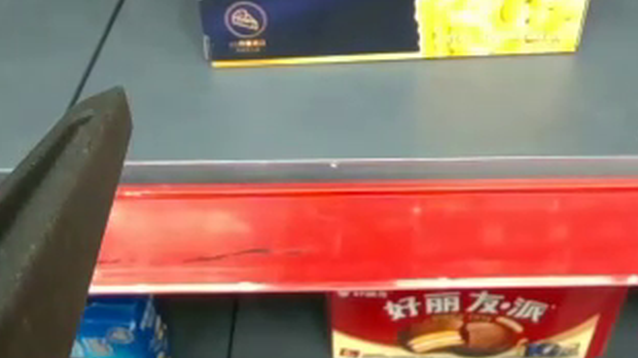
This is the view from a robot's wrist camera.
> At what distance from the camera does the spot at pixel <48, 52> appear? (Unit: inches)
12
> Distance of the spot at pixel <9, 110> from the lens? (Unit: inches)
11
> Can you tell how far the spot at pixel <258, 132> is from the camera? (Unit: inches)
10
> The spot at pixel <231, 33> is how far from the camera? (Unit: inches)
11
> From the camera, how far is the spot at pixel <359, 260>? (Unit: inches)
10
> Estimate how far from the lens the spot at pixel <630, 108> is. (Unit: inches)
10
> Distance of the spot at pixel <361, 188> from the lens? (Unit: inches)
9
